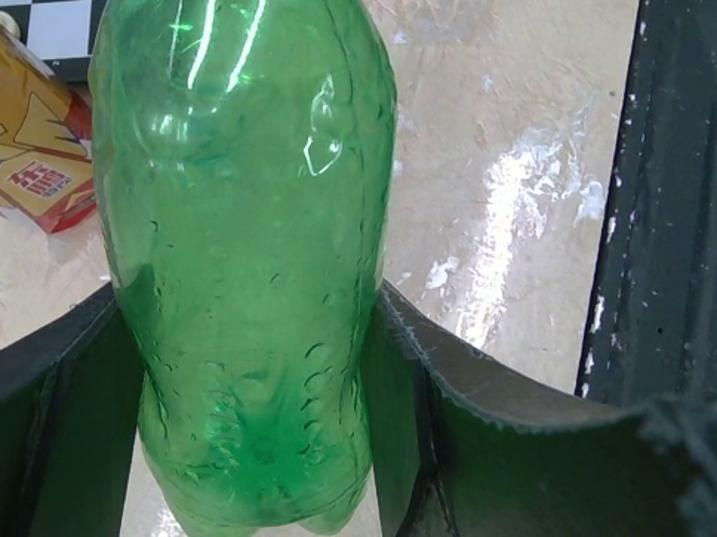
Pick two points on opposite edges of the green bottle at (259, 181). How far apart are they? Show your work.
Actual span ≈ 5.0 cm
Opposite edges: (97, 181), (388, 181)
Span in pixels = 388 - 97 = 291 px
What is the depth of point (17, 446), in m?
0.069
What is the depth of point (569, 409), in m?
0.064
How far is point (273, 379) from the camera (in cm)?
10.0
